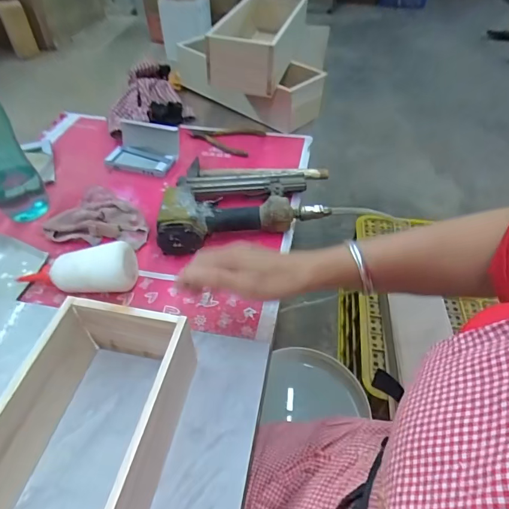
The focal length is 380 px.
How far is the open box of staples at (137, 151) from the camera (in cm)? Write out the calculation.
Edge pixels: (114, 149), (176, 161)
Real size across the line of sight ≈ 12.0 cm
Apparent size = √((176 - 114)² + (161 - 149)²) = 63 px
Depth = focal length × real size / apparent size = 380 × 12.0 / 63 = 72.4 cm
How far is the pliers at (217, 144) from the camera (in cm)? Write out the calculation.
Edge pixels: (190, 135), (266, 135)
Real size across the line of sight ≈ 15.5 cm
Apparent size = 266 - 190 = 76 px
Depth = focal length × real size / apparent size = 380 × 15.5 / 76 = 77.5 cm
